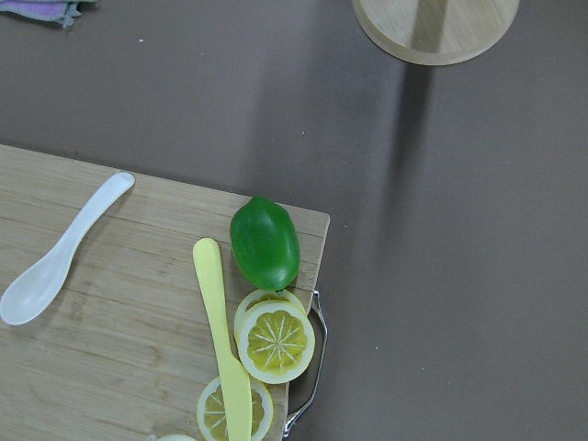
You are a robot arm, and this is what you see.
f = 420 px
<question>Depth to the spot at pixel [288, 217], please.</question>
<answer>Close to 0.318 meters.</answer>
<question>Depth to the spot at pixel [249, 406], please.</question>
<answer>Close to 0.319 meters.</answer>
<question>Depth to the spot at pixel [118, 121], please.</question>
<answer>Close to 0.392 meters.</answer>
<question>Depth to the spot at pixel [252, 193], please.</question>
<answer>Close to 0.371 meters.</answer>
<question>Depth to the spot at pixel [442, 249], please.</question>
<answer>Close to 0.350 meters.</answer>
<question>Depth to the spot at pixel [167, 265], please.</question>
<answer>Close to 0.350 meters.</answer>
